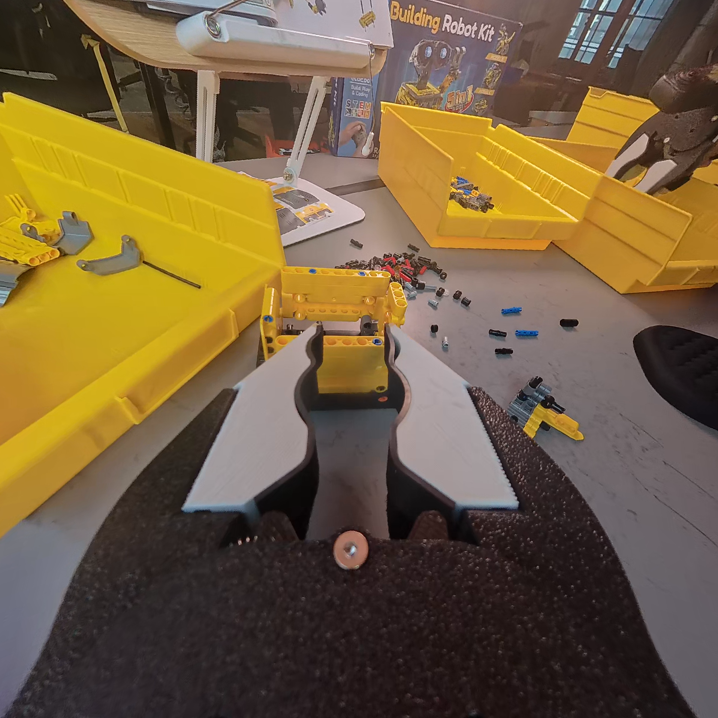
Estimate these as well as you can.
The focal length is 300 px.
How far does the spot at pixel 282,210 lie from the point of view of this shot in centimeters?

approximately 37.8cm

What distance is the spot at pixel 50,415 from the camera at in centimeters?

approximately 12.9cm

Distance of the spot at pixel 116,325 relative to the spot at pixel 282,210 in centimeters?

approximately 23.6cm

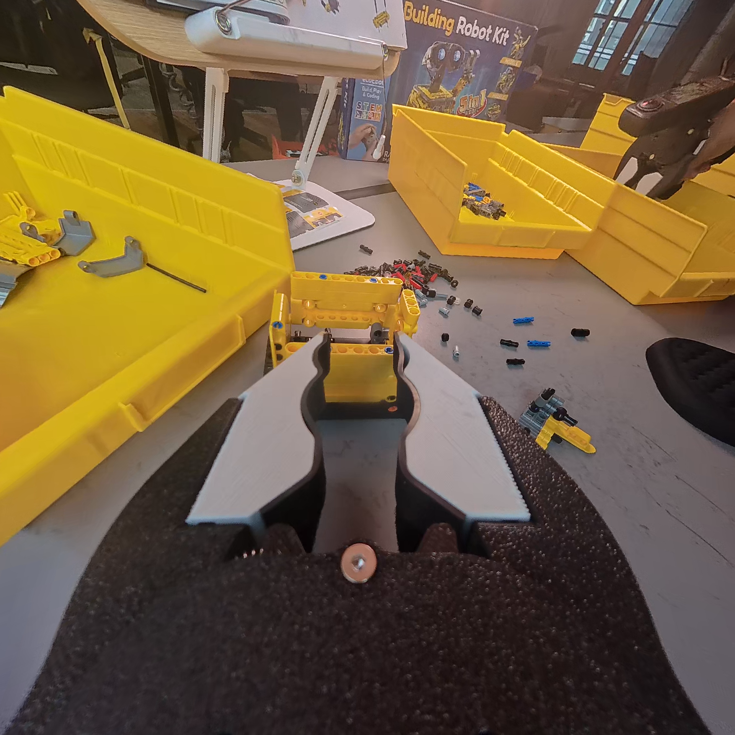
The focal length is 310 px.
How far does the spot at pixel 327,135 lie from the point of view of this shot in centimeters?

approximately 61.3cm

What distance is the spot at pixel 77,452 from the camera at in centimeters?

approximately 13.0cm

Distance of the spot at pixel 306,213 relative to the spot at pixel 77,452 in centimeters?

approximately 34.7cm

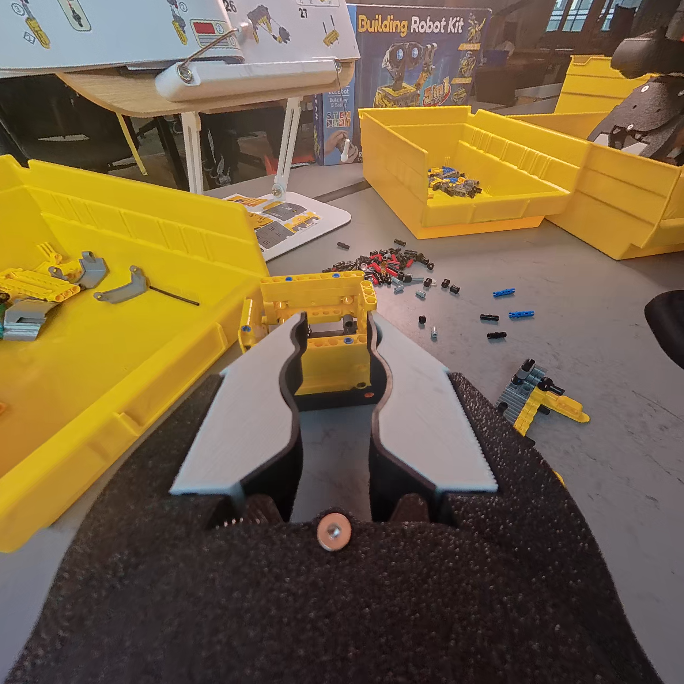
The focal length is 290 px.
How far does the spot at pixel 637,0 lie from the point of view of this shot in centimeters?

approximately 319.1cm

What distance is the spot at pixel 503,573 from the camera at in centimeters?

approximately 4.7cm

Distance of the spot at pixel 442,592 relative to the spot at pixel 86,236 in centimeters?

approximately 41.1cm

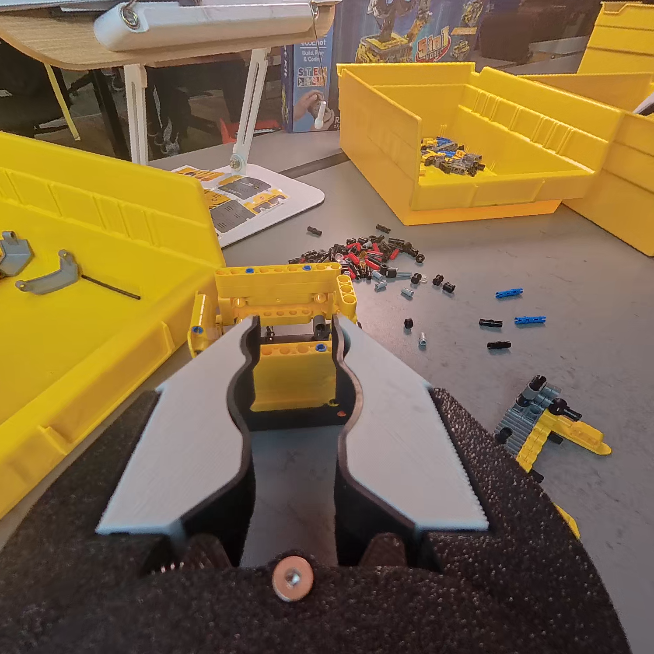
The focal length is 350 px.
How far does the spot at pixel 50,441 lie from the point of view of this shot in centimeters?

approximately 14.6cm

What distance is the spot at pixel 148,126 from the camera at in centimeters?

approximately 170.0cm

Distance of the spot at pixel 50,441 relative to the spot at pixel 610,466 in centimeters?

approximately 29.1cm

